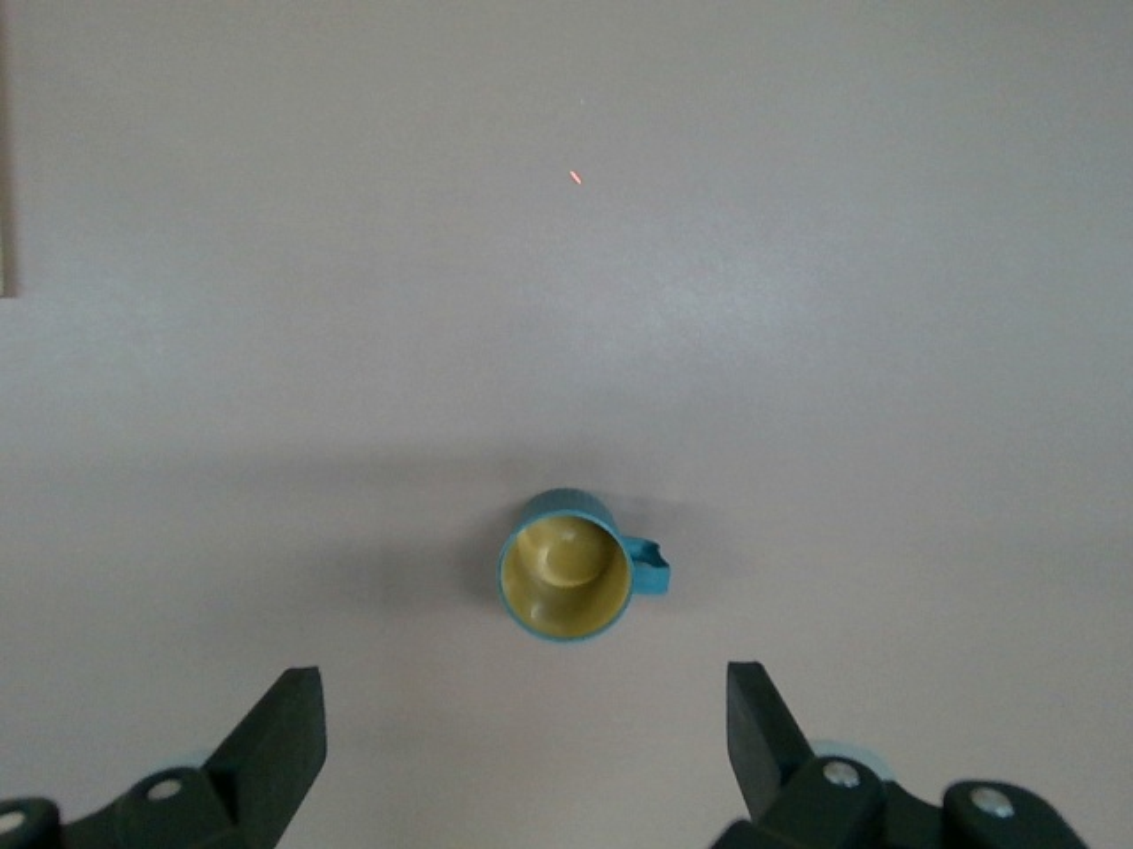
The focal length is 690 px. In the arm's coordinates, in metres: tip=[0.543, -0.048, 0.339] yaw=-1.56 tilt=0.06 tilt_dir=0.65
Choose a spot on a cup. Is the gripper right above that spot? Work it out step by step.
Cup: at (569, 568)
Going straight down, the gripper lands at: (567, 475)
Error right in the picture ~ 0.000 m
Error up in the picture ~ -0.069 m
Picture right, in the arm's axes = (cos(yaw), sin(yaw)) = (cos(-1.56), sin(-1.56)) = (0.011, -1.000)
Picture up, in the arm's axes = (-sin(yaw), cos(yaw)) = (1.000, 0.011)
Move = error right * picture right + error up * picture up = 0.000 * (0.011, -1.000) + (-0.069) * (1.000, 0.011) = (-0.069, -0.001) m
Goal = tip + move = (0.543, -0.048) + (-0.069, -0.001) = (0.474, -0.049) m
Distance to move = sqrt((-0.069)**2 + (-0.001)**2) = 0.069 m
Lined up (within 0.02 m)? 0.069 >= 0.02, so no
